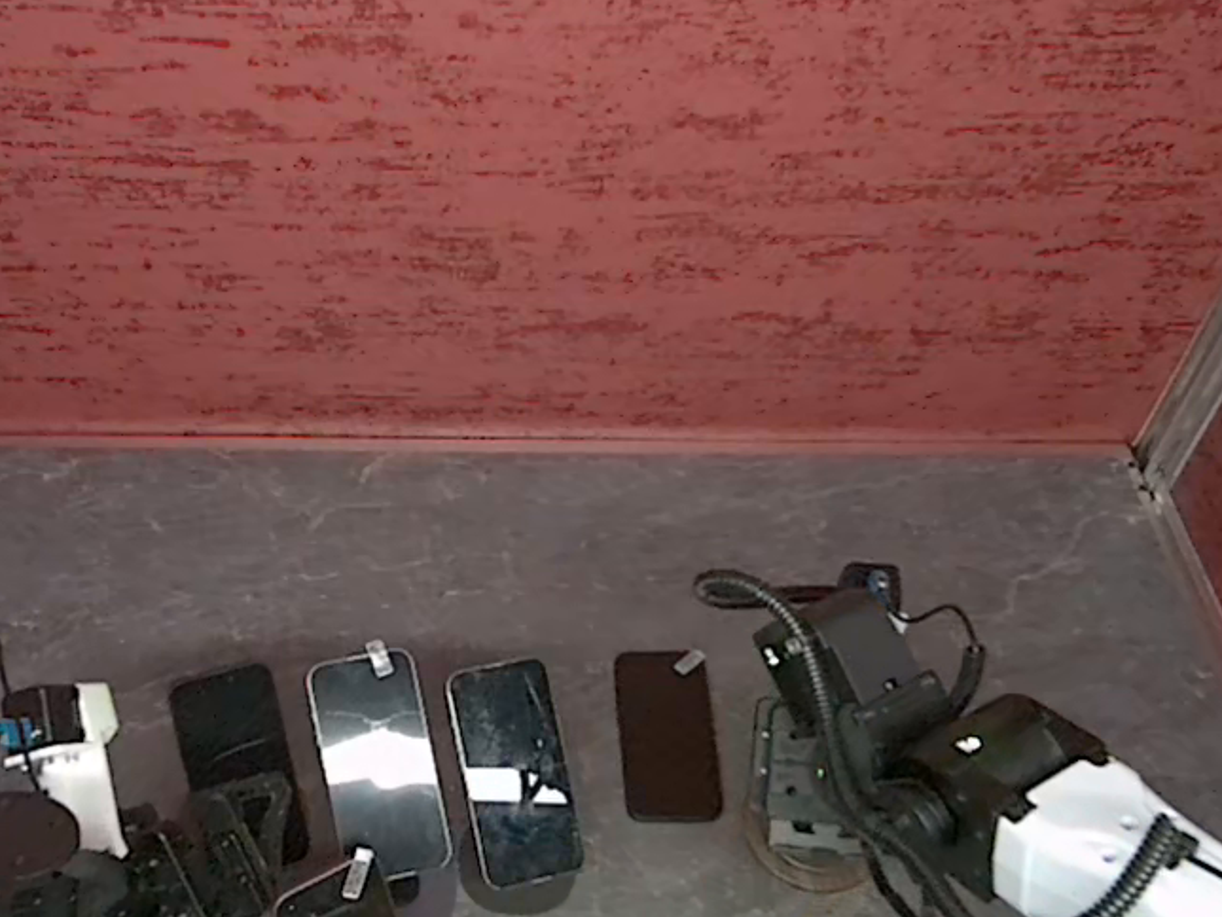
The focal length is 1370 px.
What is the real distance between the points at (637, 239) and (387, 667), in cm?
41.8
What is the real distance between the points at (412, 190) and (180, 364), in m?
0.27
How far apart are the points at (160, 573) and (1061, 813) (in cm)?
77.2
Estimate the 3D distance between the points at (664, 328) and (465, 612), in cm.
29.5
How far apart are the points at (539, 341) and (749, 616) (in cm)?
29.3
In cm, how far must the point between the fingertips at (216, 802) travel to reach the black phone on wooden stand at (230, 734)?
14.3
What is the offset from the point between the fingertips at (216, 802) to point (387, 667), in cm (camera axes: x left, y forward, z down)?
-9.1, 13.0, -6.8
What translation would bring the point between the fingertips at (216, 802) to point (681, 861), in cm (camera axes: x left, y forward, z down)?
-29.7, 20.3, 7.5
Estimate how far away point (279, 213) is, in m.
1.07
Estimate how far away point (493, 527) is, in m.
1.18
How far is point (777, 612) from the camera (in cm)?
65.5
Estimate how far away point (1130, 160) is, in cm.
104.1
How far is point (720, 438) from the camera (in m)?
1.27
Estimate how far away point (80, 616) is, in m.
1.11
